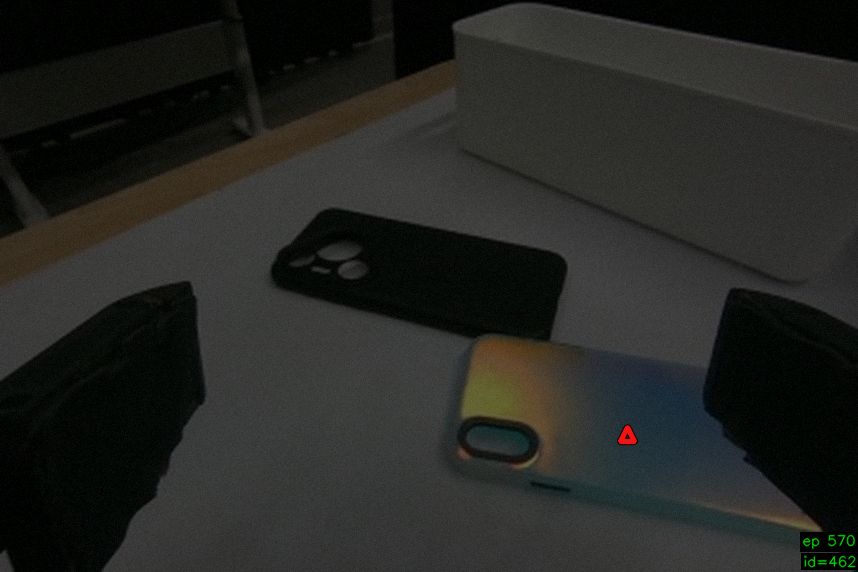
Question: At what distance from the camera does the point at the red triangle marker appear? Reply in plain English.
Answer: 8.5 inches or so.

